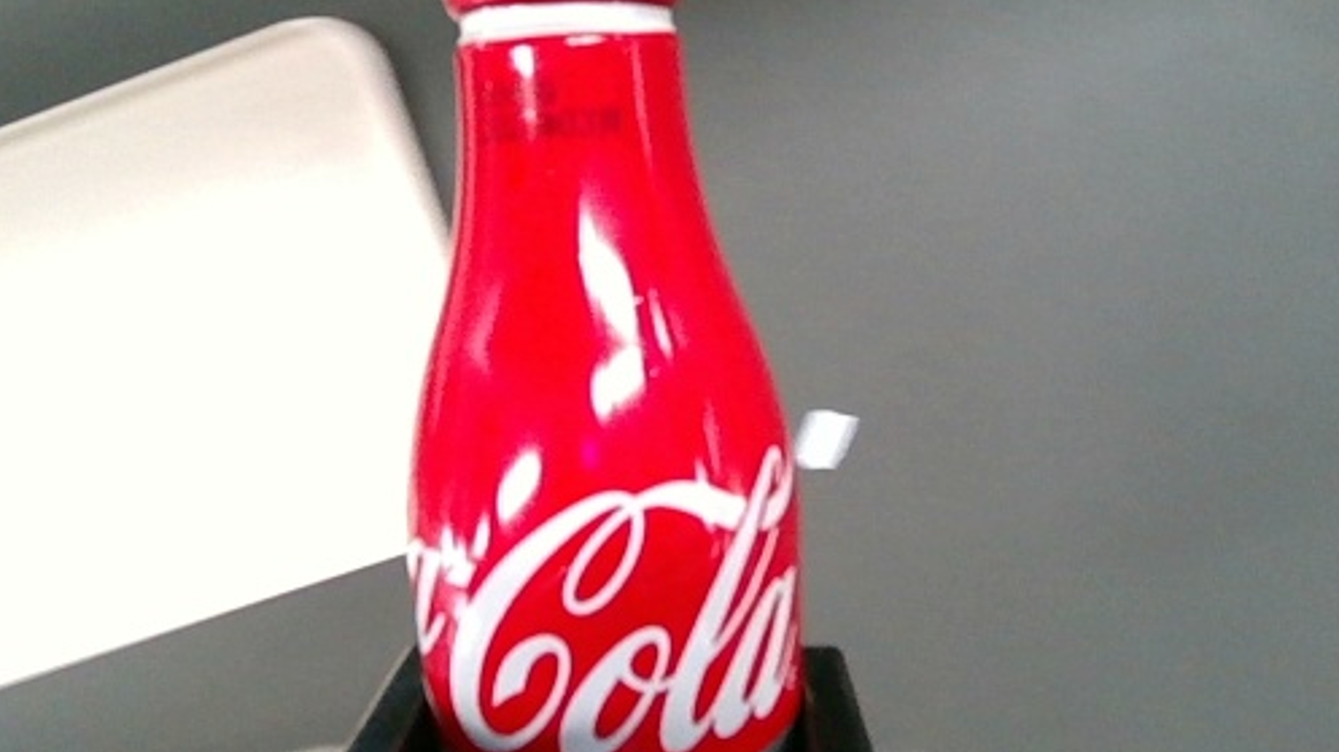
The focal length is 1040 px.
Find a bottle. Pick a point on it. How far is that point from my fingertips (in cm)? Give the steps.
Where the fingertips would meet: pixel (612, 698), depth ≈ 15.5 cm
Bottle: pixel (602, 513), depth ≈ 10.6 cm
Forward = object depth - fingertip depth = 10.6 - 15.5 = -4.9 cm
Right of the fingertips ≈ 0.2 cm
Down from the fingertips ≈ -3.6 cm
Straight-line distance = sqrt(forward^2 + right^2 + down^2) = sqrt((-4.9)^2 + 0.2^2 + (-3.6)^2) = 6.1 cm
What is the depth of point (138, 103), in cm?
51.8
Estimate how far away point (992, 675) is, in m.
0.521
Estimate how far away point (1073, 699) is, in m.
0.520
